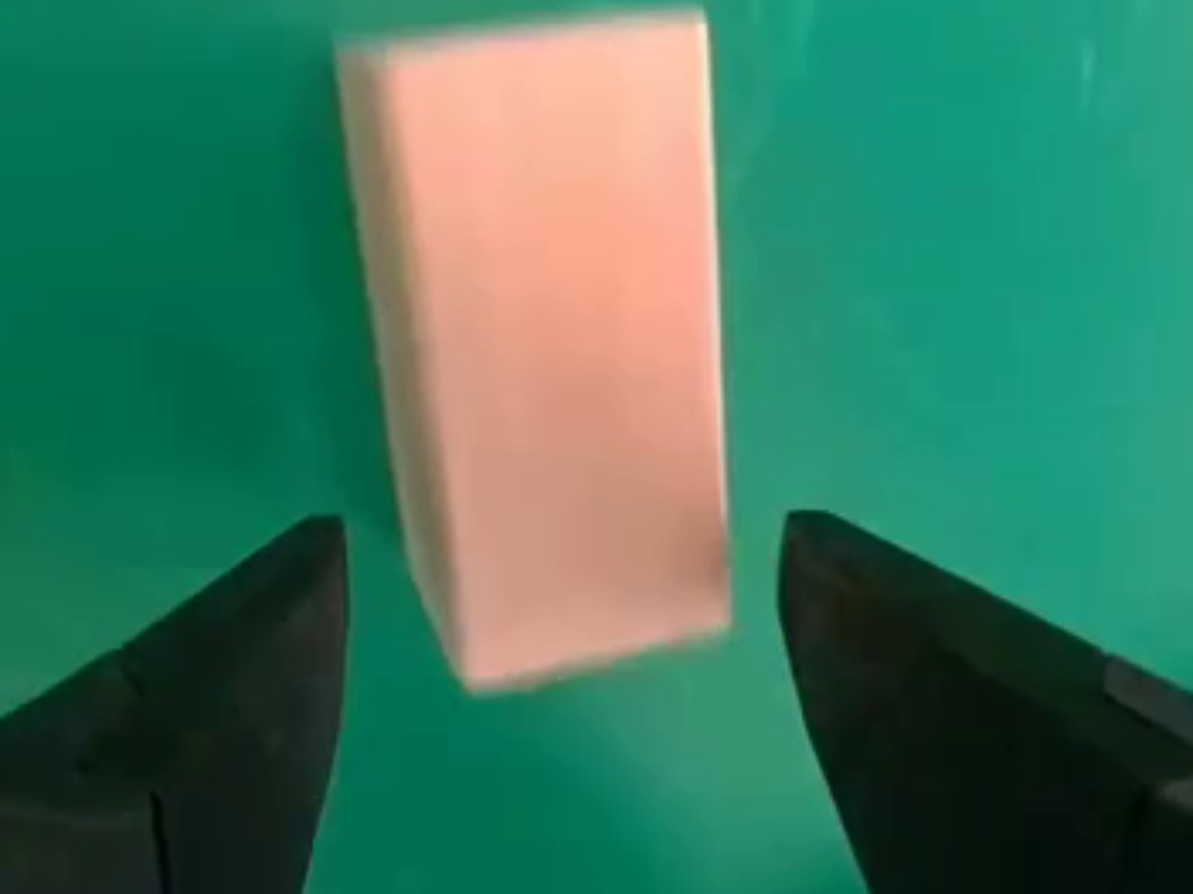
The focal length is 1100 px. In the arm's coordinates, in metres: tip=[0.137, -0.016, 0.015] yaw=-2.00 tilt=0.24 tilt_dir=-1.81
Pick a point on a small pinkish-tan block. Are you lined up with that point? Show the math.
Small pinkish-tan block: pixel (545, 334)
Where the gripper would land: (563, 557)
Offset right in the image ≈ -0.008 m
Offset up in the image ≈ 0.027 m
Image right, in the arm's axes = (cos(yaw), sin(yaw)) = (cos(-2.00), sin(-2.00)) = (-0.416, -0.909)
Image up, in the arm's axes = (-sin(yaw), cos(yaw)) = (0.909, -0.416)
Move = offset right × image right + offset up × image up = -0.008 × (-0.416, -0.909) + 0.027 × (0.909, -0.416) = (0.028, -0.004) m
New position = tip + move = (0.137, -0.016) + (0.028, -0.004) = (0.165, -0.020) m
Length of the move = √(0.028² + (-0.004)²) = 0.028 m
Lined up (within 0.02 m)? 0.028 ≥ 0.02, so no
